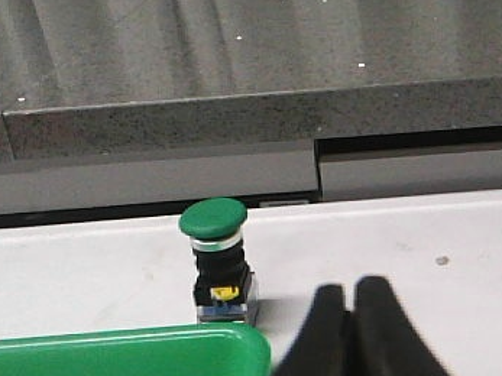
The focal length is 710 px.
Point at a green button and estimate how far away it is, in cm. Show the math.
Position in the image: (213, 220)
Endpoints: (180, 219), (245, 219)
Span in pixels = 245 - 180 = 65 px
True span: about 3.6 cm
Distance = focal length * true span / span in pixels = 710 * 3.6 / 65 = 39.3 cm
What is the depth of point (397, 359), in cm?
8.7
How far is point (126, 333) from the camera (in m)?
0.391
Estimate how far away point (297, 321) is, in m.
0.430
